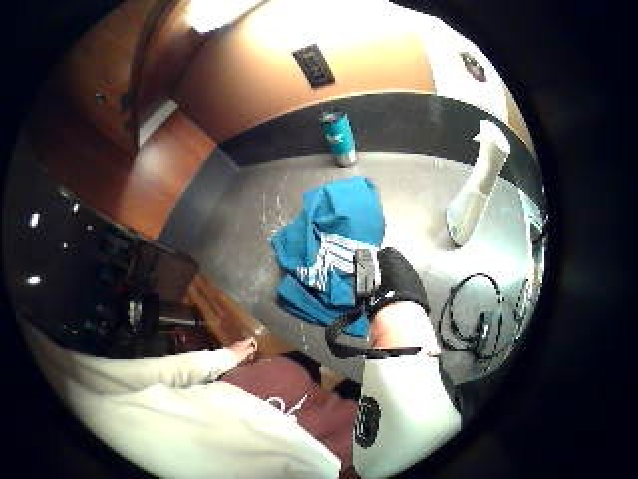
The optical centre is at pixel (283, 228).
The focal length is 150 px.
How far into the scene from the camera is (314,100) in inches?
14.83

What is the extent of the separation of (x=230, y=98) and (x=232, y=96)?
1.6 cm

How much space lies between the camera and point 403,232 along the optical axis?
294 millimetres

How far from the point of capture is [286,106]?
43.1 cm

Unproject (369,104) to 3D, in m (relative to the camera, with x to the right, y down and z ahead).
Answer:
(0.227, -0.327, 0.297)

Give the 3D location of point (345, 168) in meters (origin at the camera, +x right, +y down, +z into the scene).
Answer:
(0.206, -0.199, 0.467)

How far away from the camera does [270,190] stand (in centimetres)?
60.7

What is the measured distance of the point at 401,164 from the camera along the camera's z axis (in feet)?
1.194

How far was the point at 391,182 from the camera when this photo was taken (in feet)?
1.188

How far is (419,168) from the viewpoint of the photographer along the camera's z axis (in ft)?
1.065

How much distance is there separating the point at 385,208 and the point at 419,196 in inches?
3.90

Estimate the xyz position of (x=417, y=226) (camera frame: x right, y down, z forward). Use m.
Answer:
(0.307, -0.006, 0.281)

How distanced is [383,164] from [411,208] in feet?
0.571

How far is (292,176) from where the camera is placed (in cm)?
57.8

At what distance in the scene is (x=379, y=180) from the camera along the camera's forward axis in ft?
1.261
